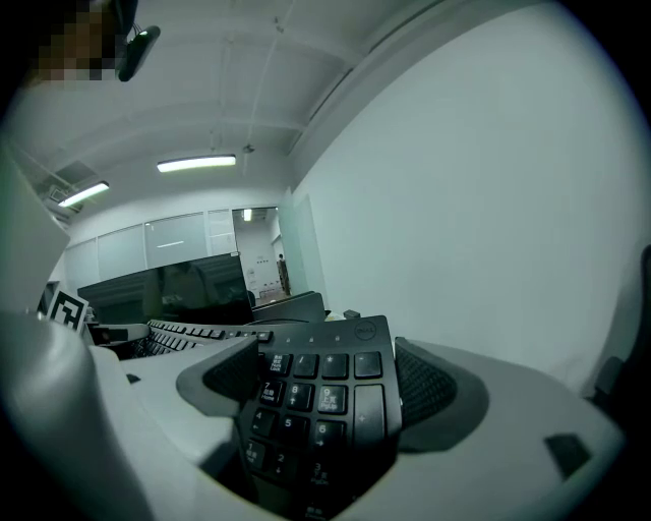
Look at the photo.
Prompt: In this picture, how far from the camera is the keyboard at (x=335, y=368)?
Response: Estimated at 0.09 m.

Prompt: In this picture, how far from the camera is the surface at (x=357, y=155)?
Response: Estimated at 1.30 m.

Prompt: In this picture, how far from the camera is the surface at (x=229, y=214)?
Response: Estimated at 2.38 m.

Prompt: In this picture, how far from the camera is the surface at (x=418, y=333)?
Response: Estimated at 1.06 m.

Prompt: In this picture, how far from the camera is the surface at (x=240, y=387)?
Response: Estimated at 0.07 m.

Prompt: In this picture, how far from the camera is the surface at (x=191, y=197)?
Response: Estimated at 2.02 m.

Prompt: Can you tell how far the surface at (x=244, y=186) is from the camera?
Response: Estimated at 2.51 m.

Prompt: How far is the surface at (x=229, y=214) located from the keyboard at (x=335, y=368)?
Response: That's roughly 3.00 m.

